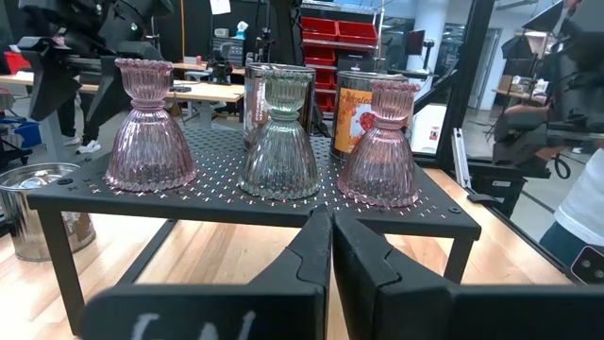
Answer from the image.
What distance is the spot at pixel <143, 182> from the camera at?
22 centimeters
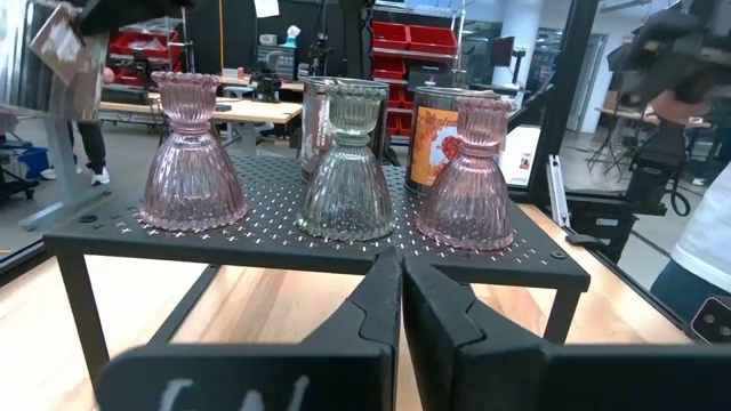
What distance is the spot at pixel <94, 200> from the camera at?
249 centimeters
